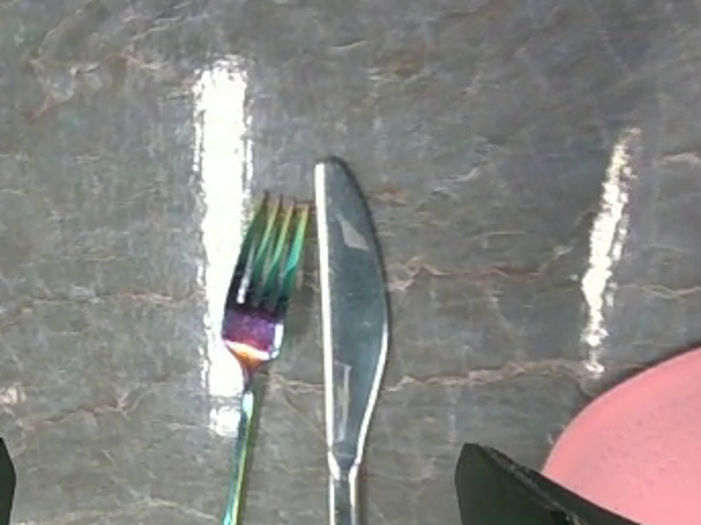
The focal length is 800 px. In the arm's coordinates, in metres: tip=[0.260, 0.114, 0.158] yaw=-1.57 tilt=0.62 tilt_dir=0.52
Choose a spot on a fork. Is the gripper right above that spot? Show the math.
Fork: pixel (272, 251)
Where the gripper would land: (375, 284)
Gap right in the picture ≈ -0.036 m
Gap up in the picture ≈ 0.010 m
Picture right, in the arm's axes = (cos(yaw), sin(yaw)) = (cos(-1.57), sin(-1.57)) = (0.001, -1.000)
Picture up, in the arm's axes = (-sin(yaw), cos(yaw)) = (1.000, 0.001)
Move = gap right · picture right + gap up · picture up = -0.036 · (0.001, -1.000) + 0.010 · (1.000, 0.001) = (0.010, 0.036) m
Target = tip + move = (0.260, 0.114) + (0.010, 0.036) = (0.270, 0.150) m
Distance to move = √(0.010² + 0.036²) = 0.037 m
Lined up (within 0.02 m)? 0.037 ≥ 0.02, so no
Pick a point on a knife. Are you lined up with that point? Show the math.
Knife: pixel (353, 285)
Where the gripper would land: (375, 284)
Gap right in the picture ≈ -0.007 m
Gap up in the picture ≈ -0.001 m
Picture right, in the arm's axes = (cos(yaw), sin(yaw)) = (cos(-1.57), sin(-1.57)) = (0.001, -1.000)
Picture up, in the arm's axes = (-sin(yaw), cos(yaw)) = (1.000, 0.001)
Move = gap right · picture right + gap up · picture up = -0.007 · (0.001, -1.000) + (-0.001) · (1.000, 0.001) = (-0.001, 0.007) m
Target = tip + move = (0.260, 0.114) + (-0.001, 0.007) = (0.259, 0.121) m
Distance to move = √((-0.001)² + 0.007²) = 0.007 m
Lined up (within 0.02 m)? 0.007 < 0.02, so yes
